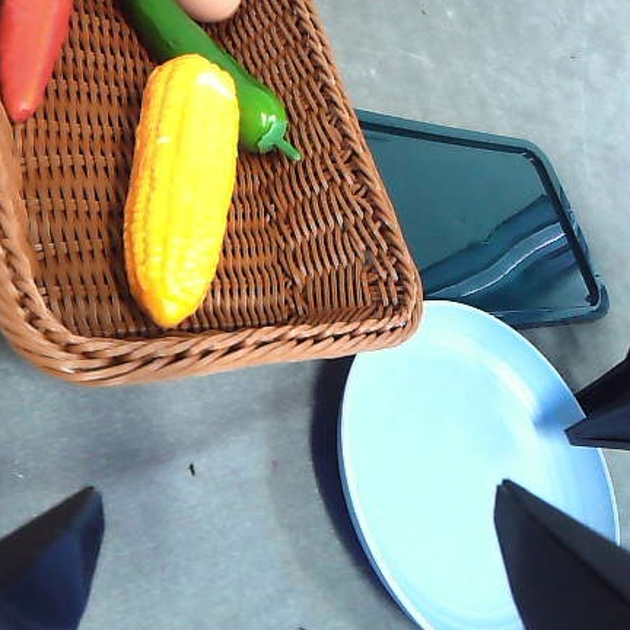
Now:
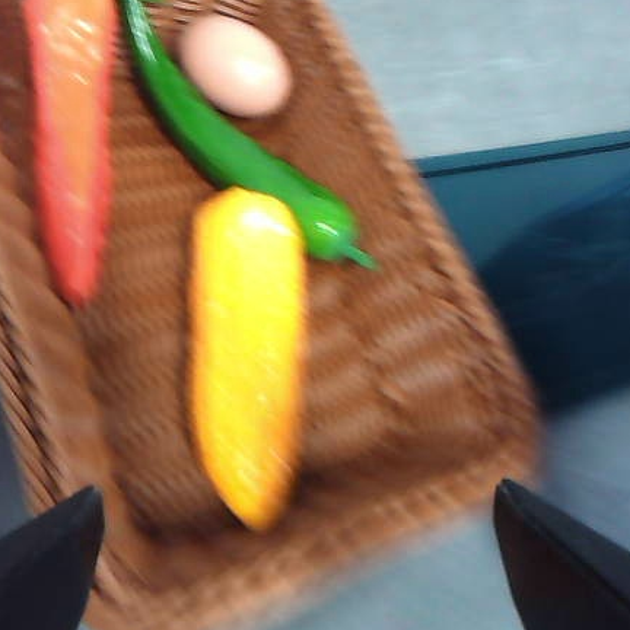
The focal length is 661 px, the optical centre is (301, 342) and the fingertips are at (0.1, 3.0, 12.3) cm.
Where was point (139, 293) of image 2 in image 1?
[82, 137]
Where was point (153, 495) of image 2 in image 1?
[73, 309]
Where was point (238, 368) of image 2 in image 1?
[179, 194]
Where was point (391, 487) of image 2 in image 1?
[300, 325]
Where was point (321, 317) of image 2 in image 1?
[244, 201]
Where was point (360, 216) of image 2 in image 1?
[295, 120]
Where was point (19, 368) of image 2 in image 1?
out of view
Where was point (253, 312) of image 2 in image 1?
[197, 152]
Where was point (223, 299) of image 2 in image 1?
[172, 137]
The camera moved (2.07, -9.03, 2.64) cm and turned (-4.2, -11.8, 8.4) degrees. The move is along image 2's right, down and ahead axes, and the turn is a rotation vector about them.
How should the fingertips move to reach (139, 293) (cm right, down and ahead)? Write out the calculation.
In image 1: (82, 137)
Lens distortion: small
With the camera's turn undone = (82, 137) rotated by (4.2, 11.8, -8.4) degrees = (192, 118)
Parallax in y = 118 - 293 = -175 px
Pixels from centre = 118 - 342 = -224 px
Depth = (focal length × move down - pixels from centre × move ahead) / parallax = (661 × (-9.03) - (-224) × 2.64) / (-175) = (-5968.83 - (-591.36)) / (-175) = -5377.47 / (-175) = 30.7 cm
Right of the camera = (x - centre x) × depth / focal length = (139 - 301) × 30.7 / 661 = -7.5 cm
Down from the camera = (y - centre y) × depth / focal length = (293 - 342) × 30.7 / 661 = -2.3 cm
Offset = (right, down, depth) - fingertips = (-7.5, -2.3, 30.7) - (0.1, 3.0, 12.3) = (-7.6, -5.3, 18.4) cm
Between the fingers? no
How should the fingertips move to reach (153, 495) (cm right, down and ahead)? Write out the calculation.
In image 1: (73, 309)
Lens distortion: small
With the camera's turn undone = (73, 309) rotated by (4.2, 11.8, -8.4) degrees = (210, 286)
Parallax in y = 286 - 495 = -209 px
Pixels from centre = 286 - 342 = -56 px
Depth = (focal length × move down - pixels from centre × move ahead) / parallax = (661 × (-9.03) - (-56) × 2.64) / (-209) = (-5968.83 - (-147.84)) / (-209) = -5820.99 / (-209) = 27.9 cm
Right of the camera = (x - centre x) × depth / focal length = (153 - 301) × 27.9 / 661 = -6.2 cm
Down from the camera = (y - centre y) × depth / focal length = (495 - 342) × 27.9 / 661 = 6.5 cm
Offset = (right, down, depth) - fingertips = (-6.2, 6.5, 27.9) - (0.1, 3.0, 12.3) = (-6.3, 3.5, 15.6) cm
Between the fingers? no
